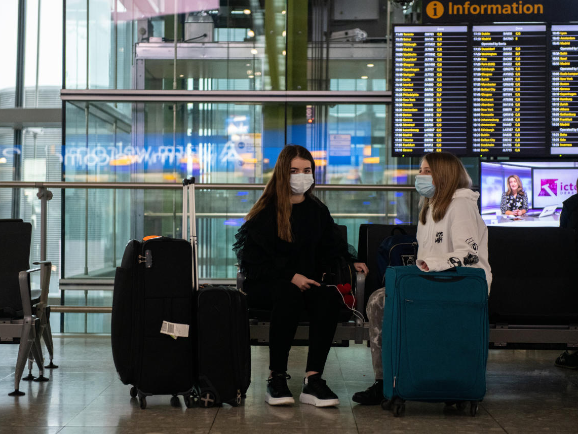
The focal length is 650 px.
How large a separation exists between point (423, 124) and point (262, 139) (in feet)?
6.53

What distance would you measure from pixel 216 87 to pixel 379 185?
104 inches

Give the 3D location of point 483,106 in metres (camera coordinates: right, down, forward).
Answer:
(1.53, -0.87, 5.15)

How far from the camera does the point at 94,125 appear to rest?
6.40m

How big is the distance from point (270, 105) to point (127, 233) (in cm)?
190

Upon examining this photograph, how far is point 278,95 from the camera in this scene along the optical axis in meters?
6.26

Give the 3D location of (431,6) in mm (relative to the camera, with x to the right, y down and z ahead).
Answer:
(1123, -1660, 5140)

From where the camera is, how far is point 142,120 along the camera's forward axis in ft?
21.8

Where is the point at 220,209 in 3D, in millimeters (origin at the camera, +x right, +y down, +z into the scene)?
(-666, -77, 6351)

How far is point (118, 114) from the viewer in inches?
256

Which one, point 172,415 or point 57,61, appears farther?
point 57,61

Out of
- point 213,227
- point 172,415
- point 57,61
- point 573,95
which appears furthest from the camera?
point 57,61

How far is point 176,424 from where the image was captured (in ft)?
8.96

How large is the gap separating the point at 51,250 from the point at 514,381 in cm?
401

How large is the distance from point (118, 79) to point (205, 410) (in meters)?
4.55

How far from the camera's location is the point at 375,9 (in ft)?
22.2

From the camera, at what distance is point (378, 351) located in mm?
3129

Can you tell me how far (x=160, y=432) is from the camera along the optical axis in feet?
8.54

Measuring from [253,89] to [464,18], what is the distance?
2256mm

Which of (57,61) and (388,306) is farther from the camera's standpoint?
(57,61)

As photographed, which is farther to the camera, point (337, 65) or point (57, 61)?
point (57, 61)

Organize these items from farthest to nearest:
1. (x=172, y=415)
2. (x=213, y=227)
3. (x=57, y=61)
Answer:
(x=57, y=61), (x=213, y=227), (x=172, y=415)

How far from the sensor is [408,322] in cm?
284
